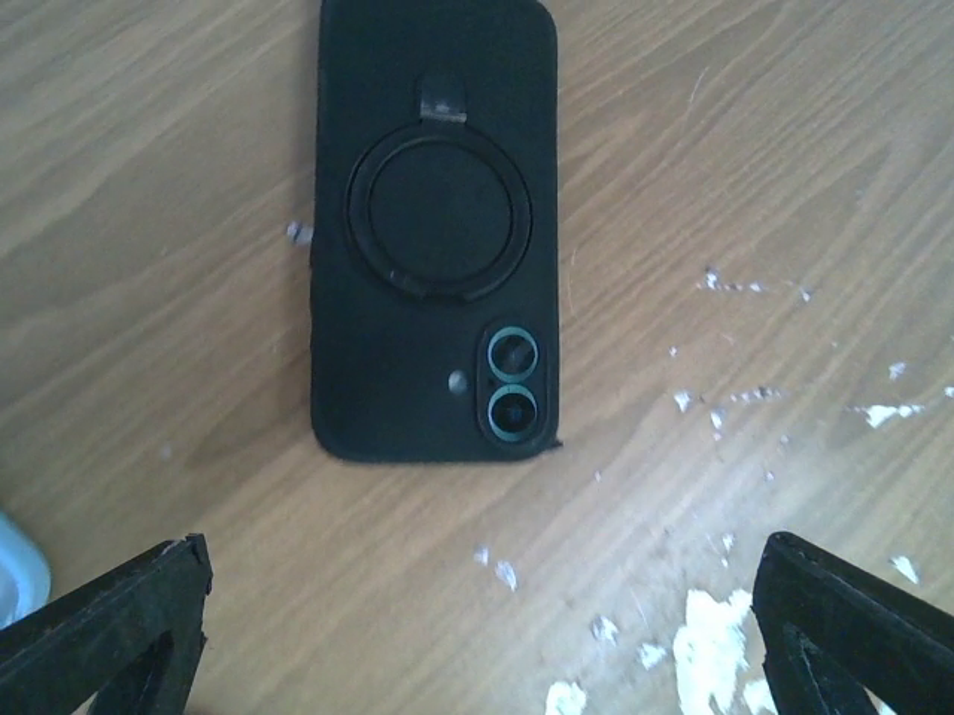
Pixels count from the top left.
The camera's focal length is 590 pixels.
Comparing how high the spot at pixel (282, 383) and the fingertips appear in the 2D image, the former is higher.
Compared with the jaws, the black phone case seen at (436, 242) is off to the left.
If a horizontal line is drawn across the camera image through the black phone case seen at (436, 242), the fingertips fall below it.
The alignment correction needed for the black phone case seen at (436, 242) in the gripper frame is 0.012 m to the left and 0.029 m up.
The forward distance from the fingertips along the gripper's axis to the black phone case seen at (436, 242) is 0.103 m.
